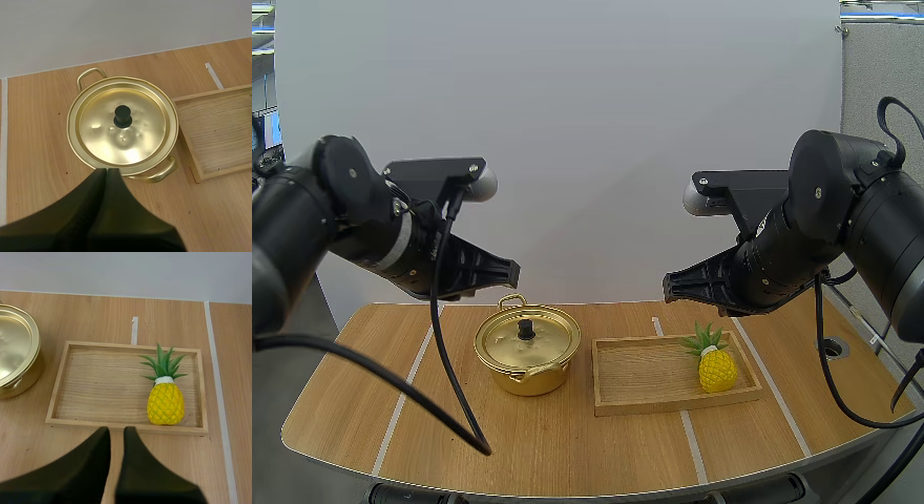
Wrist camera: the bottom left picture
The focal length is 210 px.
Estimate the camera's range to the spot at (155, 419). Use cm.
30.0 centimetres
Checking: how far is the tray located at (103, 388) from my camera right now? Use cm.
37.0 centimetres
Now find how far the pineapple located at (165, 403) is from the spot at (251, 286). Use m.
0.335 metres
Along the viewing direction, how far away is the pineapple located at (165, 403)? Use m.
0.294 metres
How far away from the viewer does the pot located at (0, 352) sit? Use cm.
33.0 centimetres
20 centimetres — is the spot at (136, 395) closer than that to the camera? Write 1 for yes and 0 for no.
0
